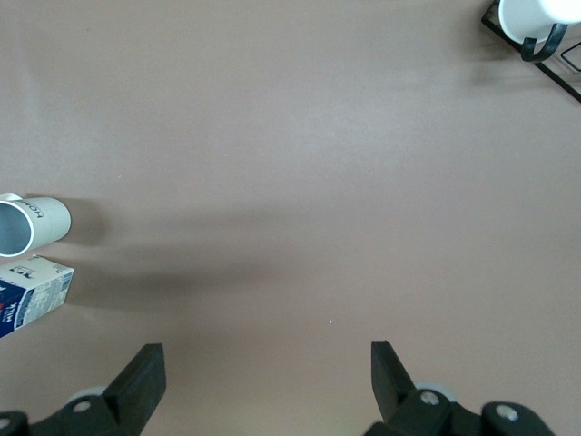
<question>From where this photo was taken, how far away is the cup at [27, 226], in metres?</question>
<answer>0.552m</answer>
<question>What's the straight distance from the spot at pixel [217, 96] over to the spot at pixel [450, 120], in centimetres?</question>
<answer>38.0cm</answer>
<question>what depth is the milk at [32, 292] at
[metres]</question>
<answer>0.528m</answer>
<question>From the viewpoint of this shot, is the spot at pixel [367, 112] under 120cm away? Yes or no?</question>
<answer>Yes</answer>
